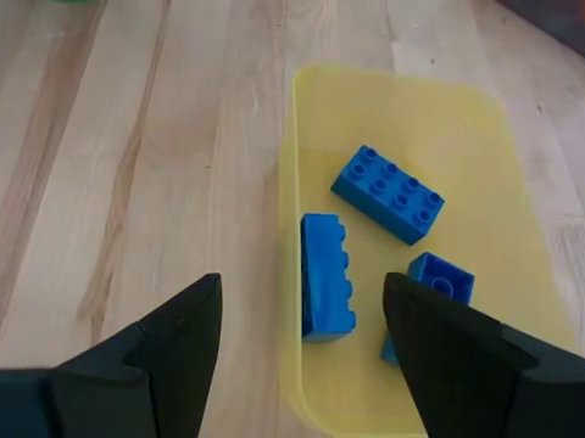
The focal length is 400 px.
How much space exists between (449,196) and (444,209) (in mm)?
12

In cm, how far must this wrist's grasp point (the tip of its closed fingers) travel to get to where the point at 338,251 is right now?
10.0

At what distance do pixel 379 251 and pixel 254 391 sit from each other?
4.42 inches

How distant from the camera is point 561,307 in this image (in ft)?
0.87

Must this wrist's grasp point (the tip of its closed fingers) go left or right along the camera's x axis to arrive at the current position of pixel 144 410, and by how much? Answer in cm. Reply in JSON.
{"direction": "left", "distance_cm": 2.4}

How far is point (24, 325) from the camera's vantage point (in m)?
0.18

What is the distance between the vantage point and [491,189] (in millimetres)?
267

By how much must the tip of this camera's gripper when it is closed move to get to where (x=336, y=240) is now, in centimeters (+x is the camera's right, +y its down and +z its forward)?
(2.1, -0.8, 10.0)

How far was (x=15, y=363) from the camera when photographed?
17.6 centimetres

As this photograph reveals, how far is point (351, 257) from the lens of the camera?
0.24 m

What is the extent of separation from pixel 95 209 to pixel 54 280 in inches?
1.77

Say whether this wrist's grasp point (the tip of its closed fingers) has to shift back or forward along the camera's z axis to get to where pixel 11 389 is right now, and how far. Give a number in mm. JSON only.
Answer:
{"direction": "back", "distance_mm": 76}

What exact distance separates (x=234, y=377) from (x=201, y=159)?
0.13 m

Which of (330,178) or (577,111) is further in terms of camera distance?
(577,111)

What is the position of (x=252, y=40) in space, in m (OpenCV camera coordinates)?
(-0.032, -0.140, 0.307)

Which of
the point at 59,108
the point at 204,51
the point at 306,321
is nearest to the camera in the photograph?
the point at 306,321

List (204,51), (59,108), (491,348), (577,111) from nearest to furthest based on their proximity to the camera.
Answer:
(491,348)
(59,108)
(204,51)
(577,111)

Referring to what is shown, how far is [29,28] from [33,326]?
21.1 cm

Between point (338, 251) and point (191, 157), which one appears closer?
point (338, 251)

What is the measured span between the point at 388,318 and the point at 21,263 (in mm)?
190

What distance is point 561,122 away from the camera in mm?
350

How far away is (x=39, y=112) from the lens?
23.6 cm

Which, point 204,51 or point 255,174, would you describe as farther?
point 204,51

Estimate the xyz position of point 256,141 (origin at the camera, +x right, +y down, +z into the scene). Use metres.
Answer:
(-0.025, -0.052, 0.266)

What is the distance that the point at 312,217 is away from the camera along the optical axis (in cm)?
21.3

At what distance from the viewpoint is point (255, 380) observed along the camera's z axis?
0.20 meters

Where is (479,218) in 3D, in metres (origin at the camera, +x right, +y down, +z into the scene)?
(0.127, 0.000, 0.279)
